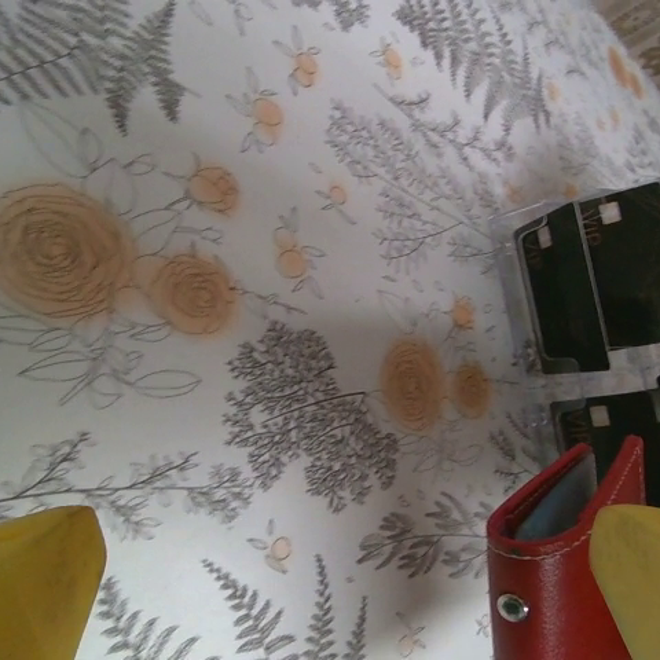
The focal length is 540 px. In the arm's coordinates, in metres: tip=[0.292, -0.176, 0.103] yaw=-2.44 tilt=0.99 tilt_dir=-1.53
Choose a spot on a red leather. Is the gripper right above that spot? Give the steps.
Red leather: pixel (567, 624)
Going straight down, the gripper lands at: (160, 508)
Gap right in the image ~ 0.059 m
Gap up in the image ~ -0.025 m
Image right, in the arm's axes = (cos(yaw), sin(yaw)) = (cos(-2.44), sin(-2.44)) = (-0.764, -0.645)
Image up, in the arm's axes = (-sin(yaw), cos(yaw)) = (0.645, -0.764)
Move = gap right * image right + gap up * image up = 0.059 * (-0.764, -0.645) + (-0.025) * (0.645, -0.764) = (-0.061, -0.019) m
Goal = tip + move = (0.292, -0.176) + (-0.061, -0.019) = (0.231, -0.195) m
Length of the move = sqrt((-0.061)**2 + (-0.019)**2) = 0.064 m
Lined up (within 0.02 m)? 0.064 >= 0.02, so no
